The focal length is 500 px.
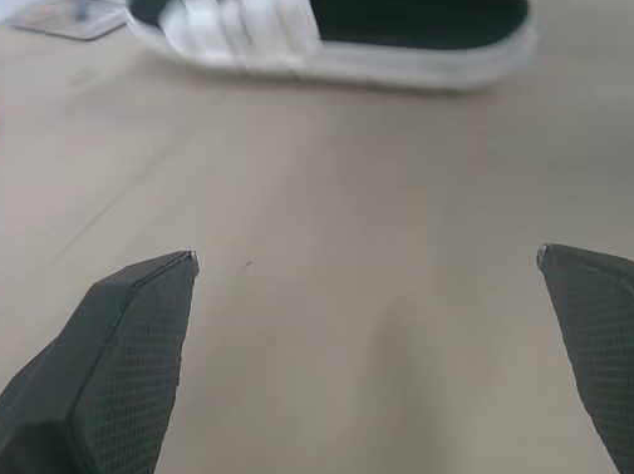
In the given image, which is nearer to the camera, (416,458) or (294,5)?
(416,458)

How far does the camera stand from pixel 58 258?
249 mm

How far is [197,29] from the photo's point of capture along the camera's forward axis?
302 mm

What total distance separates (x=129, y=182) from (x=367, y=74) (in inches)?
5.93

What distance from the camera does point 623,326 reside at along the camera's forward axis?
72 millimetres

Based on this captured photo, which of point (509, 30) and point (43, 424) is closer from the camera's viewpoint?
point (43, 424)

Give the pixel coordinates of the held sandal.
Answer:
(339,26)

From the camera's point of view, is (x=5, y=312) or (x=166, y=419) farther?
(x=5, y=312)

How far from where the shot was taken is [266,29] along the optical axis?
0.285m

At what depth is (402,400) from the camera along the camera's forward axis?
16.0 centimetres

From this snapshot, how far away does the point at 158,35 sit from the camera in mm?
322

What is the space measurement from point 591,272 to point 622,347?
0.014 m

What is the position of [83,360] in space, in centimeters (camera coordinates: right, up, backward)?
(-2.9, -1.5, -6.2)

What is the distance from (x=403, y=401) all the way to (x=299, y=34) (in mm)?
211

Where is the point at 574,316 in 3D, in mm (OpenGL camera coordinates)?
(47, -14, -88)

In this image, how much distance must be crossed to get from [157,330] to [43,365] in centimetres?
1.9

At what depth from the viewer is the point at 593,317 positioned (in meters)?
0.081

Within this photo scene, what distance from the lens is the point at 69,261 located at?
9.66 inches
